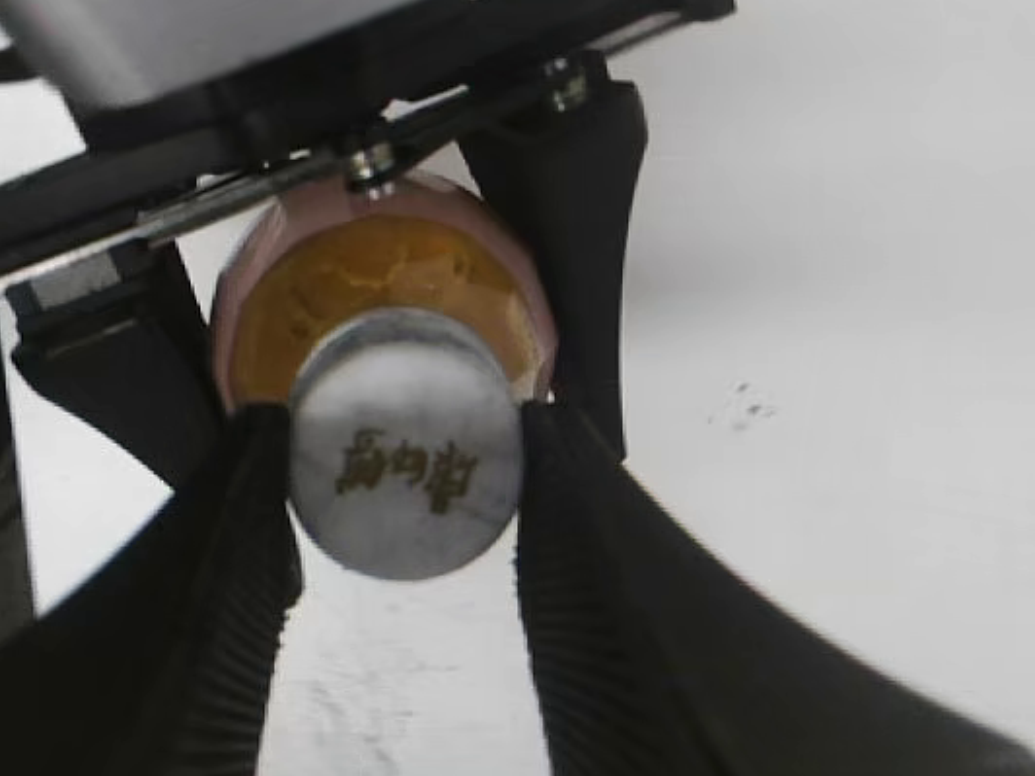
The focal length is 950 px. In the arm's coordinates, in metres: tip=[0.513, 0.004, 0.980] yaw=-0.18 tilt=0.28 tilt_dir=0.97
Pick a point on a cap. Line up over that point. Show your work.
Cap: at (407, 467)
Going straight down, the gripper lands at: (408, 479)
Error right in the image: about -0.002 m
Error up in the image: about 0.006 m
Image right, in the arm's axes = (cos(yaw), sin(yaw)) = (cos(-0.18), sin(-0.18)) = (0.984, -0.179)
Image up, in the arm's axes = (-sin(yaw), cos(yaw)) = (0.179, 0.984)
Move = error right * image right + error up * image up = -0.002 * (0.984, -0.179) + 0.006 * (0.179, 0.984) = (-0.001, 0.006) m
Goal = tip + move = (0.513, 0.004) + (-0.001, 0.006) = (0.512, 0.010) m
Distance to move = sqrt((-0.001)^2 + 0.006^2) = 0.006 m
Lined up before the move (within 0.02 m)? 0.006 < 0.02, so yes
